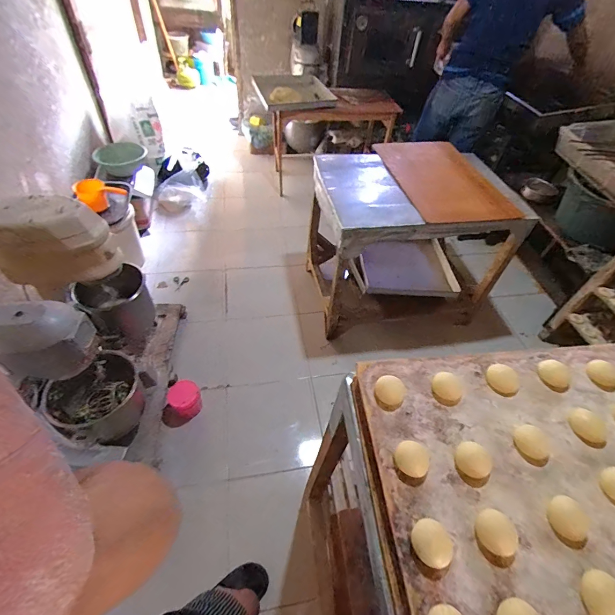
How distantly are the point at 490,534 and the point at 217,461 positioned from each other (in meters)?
1.284

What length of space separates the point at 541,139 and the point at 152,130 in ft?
8.579

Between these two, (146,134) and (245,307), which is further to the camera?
(146,134)

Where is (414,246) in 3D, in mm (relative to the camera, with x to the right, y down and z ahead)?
(576, -333, 1832)

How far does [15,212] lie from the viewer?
1.133 m

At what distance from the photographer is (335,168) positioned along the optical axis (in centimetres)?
156.7

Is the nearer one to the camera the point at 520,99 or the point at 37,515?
the point at 37,515

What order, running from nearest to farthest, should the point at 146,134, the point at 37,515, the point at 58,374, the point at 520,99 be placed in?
the point at 37,515
the point at 58,374
the point at 520,99
the point at 146,134

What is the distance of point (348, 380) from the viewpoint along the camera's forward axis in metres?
0.647

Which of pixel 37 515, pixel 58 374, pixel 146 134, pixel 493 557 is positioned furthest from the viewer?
pixel 146 134

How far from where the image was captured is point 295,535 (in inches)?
49.15

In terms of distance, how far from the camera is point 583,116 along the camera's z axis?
6.369 feet

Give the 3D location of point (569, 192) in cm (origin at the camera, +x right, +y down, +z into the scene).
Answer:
(133.7, -58.9, 172.1)

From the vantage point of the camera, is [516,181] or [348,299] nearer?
[348,299]

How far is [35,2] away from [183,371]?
1.976 m

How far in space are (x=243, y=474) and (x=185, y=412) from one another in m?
0.368

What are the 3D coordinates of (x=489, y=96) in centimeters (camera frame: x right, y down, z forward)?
(111.9, -129.5, 206.4)

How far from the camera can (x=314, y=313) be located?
186.6 centimetres

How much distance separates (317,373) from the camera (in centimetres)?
173.4

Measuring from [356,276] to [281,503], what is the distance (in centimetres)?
109.5

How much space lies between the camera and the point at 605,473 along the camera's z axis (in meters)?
0.521

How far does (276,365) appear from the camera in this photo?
177.9 centimetres

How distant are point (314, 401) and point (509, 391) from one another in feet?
3.737
